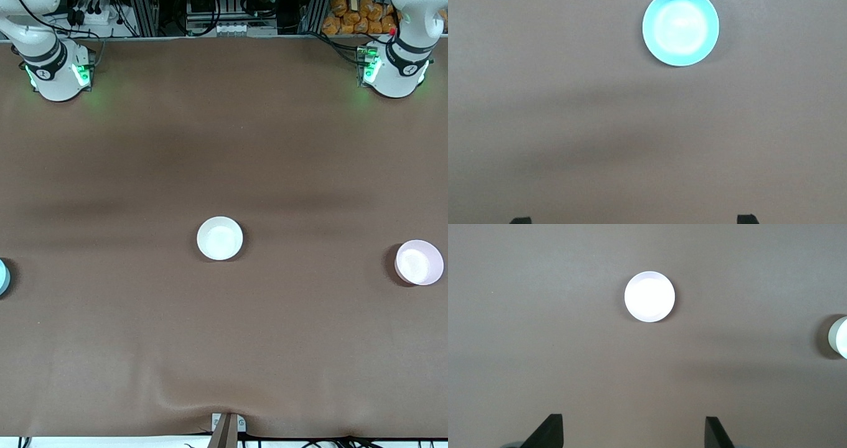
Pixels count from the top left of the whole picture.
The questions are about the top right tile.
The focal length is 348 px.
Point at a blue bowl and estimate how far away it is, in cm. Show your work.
Position in the image: (680, 27)
Edges: (642, 27), (719, 27)
Apparent size = 719 - 642 = 77 px
Actual size ~ 12.6 cm
Depth = focal length * actual size / apparent size = 348 * 12.6 / 77 = 56.9 cm
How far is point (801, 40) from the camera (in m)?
0.584
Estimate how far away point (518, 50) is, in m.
0.606
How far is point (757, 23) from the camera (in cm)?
58.2
